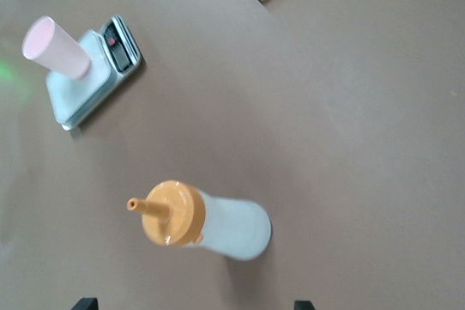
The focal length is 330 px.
Next: the translucent whitish squeeze bottle or the pink cup, which is closer to the camera? Reply in plain English. Answer: Weighing the translucent whitish squeeze bottle against the pink cup for camera distance, the nearer is the translucent whitish squeeze bottle.
How far is the pink cup at pixel x=48, y=45 away from the translucent whitish squeeze bottle at pixel x=181, y=215? Reply in plain English. Answer: The Euclidean distance from the pink cup at pixel x=48, y=45 to the translucent whitish squeeze bottle at pixel x=181, y=215 measures 16.9 inches.
Planning a pinch grasp on the pink cup: how wide is it? Reply in plain English. Answer: The physical width of the pink cup comes out to 2.6 inches.
